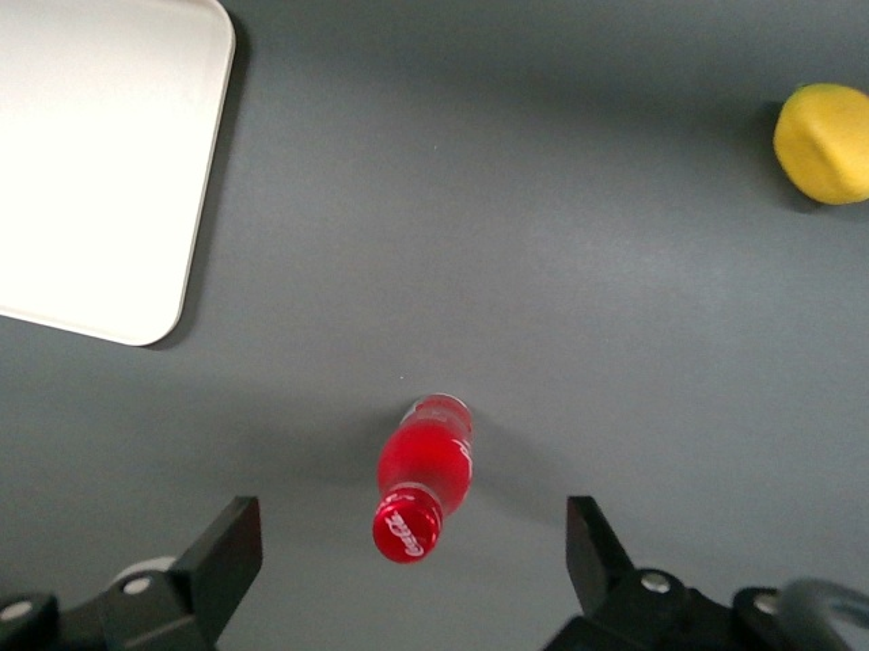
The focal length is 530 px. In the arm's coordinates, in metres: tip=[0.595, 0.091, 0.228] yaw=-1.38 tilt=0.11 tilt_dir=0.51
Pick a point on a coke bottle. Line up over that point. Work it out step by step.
Coke bottle: pixel (405, 471)
Going straight down, the gripper lands at: (435, 411)
Error right in the image ≈ -0.012 m
Error up in the image ≈ -0.018 m
Image right, in the arm's axes = (cos(yaw), sin(yaw)) = (cos(-1.38), sin(-1.38)) = (0.190, -0.982)
Image up, in the arm's axes = (-sin(yaw), cos(yaw)) = (0.982, 0.190)
Move = error right × image right + error up × image up = -0.012 × (0.190, -0.982) + (-0.018) × (0.982, 0.190) = (-0.020, 0.008) m
Target = tip + move = (0.595, 0.091) + (-0.020, 0.008) = (0.575, 0.099) m
Distance to move = √((-0.020)² + 0.008²) = 0.022 m
Lined up before moving (within 0.02 m)? 0.022 ≥ 0.02, so no
